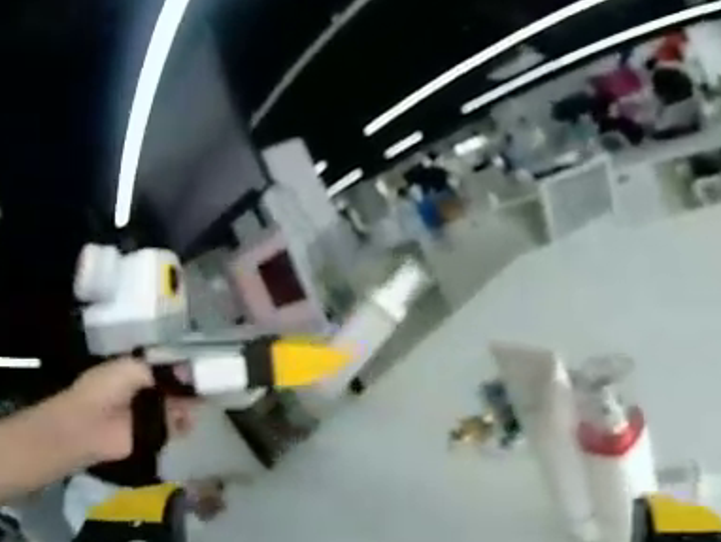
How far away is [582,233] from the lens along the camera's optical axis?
1755 mm

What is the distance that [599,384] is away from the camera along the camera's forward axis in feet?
0.62

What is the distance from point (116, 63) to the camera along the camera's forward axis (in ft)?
6.83

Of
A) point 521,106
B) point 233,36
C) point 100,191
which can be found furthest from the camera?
point 521,106

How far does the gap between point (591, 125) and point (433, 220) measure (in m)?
2.20

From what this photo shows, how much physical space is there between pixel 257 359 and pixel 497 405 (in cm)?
38.6

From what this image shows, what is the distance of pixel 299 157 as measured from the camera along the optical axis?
16.257ft

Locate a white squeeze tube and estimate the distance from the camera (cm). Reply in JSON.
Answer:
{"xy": [557, 431], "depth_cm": 21.6}

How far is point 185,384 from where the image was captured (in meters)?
0.23

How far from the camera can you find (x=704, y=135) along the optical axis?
1.86 m

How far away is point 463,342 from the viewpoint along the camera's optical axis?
77.1 centimetres

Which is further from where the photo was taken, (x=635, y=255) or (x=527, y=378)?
(x=635, y=255)

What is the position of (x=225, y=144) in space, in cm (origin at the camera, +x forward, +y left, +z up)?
(71.7, 26.1, 24.7)

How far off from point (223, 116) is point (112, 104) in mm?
2627

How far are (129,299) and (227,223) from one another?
602 millimetres

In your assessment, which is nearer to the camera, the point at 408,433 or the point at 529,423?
the point at 529,423

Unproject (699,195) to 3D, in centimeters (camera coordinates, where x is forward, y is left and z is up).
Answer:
(155.2, -177.8, 47.1)

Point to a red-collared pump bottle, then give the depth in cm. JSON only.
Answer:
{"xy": [612, 446], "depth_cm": 18.1}

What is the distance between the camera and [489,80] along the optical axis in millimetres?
4110
